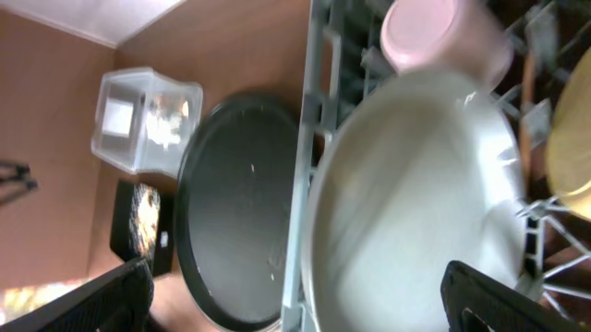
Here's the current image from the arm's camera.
* **tool-frame planar fingertip move to the small pink cup @ <444, 32>:** 91 millimetres right, 70 millimetres up
* **the small pink cup @ <444, 32> observed depth:** 180 millimetres
